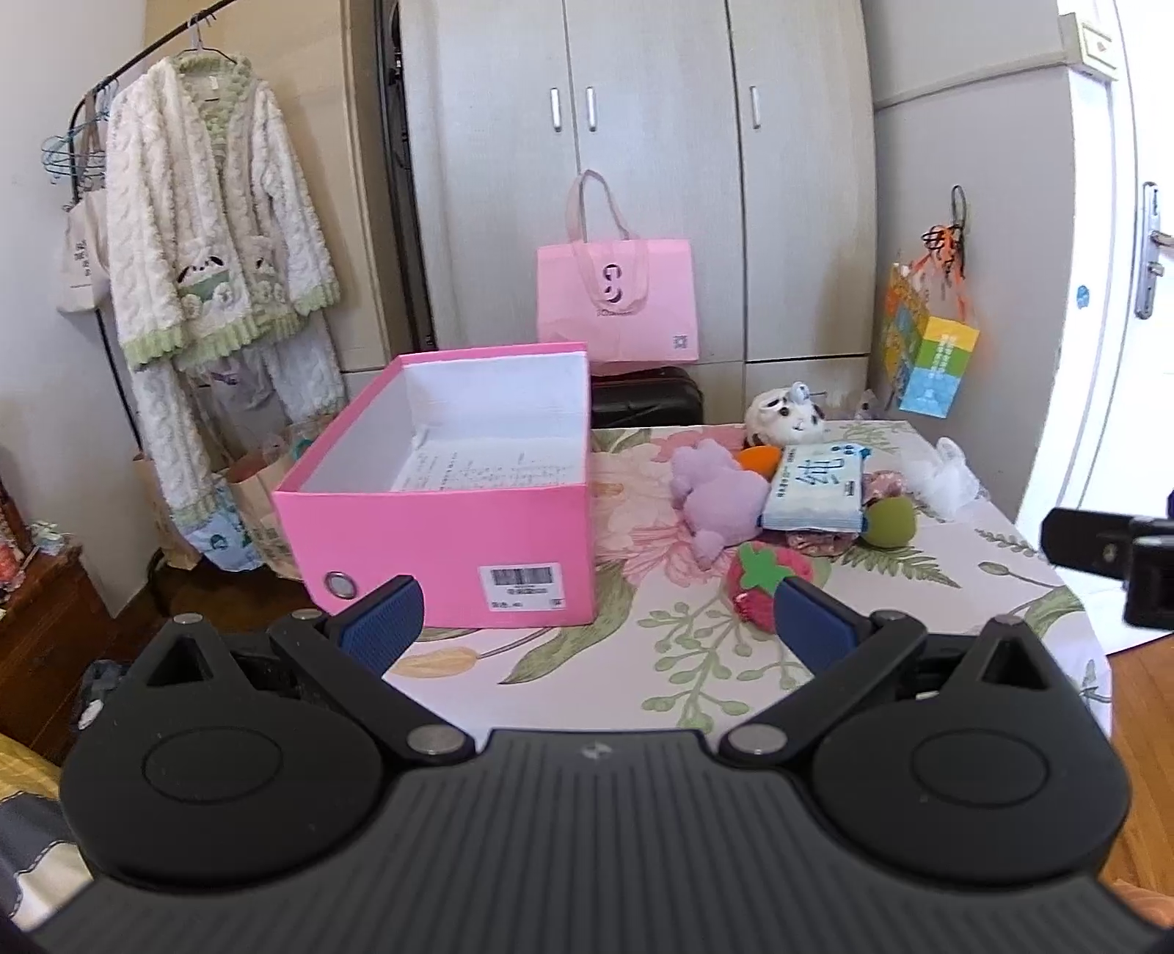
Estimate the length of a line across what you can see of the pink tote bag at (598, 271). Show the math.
Physical size ≈ 30.9 cm
Opposite edges: (537, 275), (692, 267)
Size in pixels = √((692 - 537)² + (275 - 267)²) = 155 px
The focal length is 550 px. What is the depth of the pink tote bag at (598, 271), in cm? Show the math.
Distance = focal length × physical size / size in pixels = 550 × 30.9 / 155 = 109.6 cm
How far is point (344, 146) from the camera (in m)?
1.047
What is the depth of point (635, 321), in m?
1.043
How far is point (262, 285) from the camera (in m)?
0.948
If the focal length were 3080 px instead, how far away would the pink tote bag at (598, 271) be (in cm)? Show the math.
Distance = focal length × physical size / size in pixels = 3080 × 30.9 / 155 = 614.0 cm
